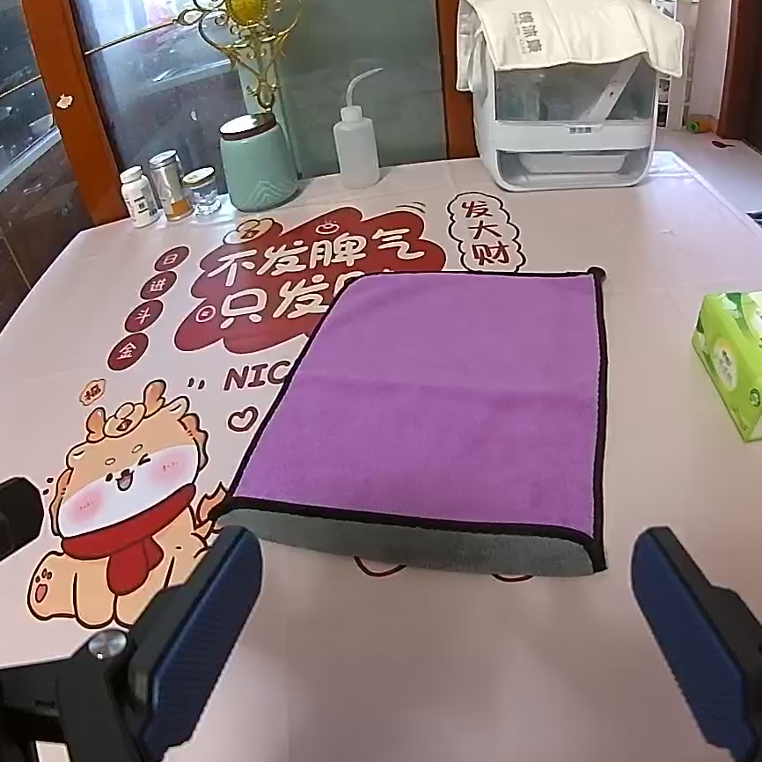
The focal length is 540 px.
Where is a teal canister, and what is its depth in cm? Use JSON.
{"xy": [256, 162], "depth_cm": 71.4}
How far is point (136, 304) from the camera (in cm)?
62.9
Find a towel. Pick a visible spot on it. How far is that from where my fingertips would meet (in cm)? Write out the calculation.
Where the fingertips would meet: at (450, 532), depth ≈ 12.9 cm
Towel: at (436, 424), depth ≈ 45.0 cm
Ahead = object depth - fingertip depth = 45.0 - 12.9 = 32.1 cm
Right of the fingertips ≈ -0.9 cm
Down from the fingertips ≈ -0.3 cm
Straight-line distance = √(ahead² + right² + down²) = √(32.1² + (-0.9)² + (-0.3)²) = 32.1 cm
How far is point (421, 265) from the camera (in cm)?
62.5
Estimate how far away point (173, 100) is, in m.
0.735
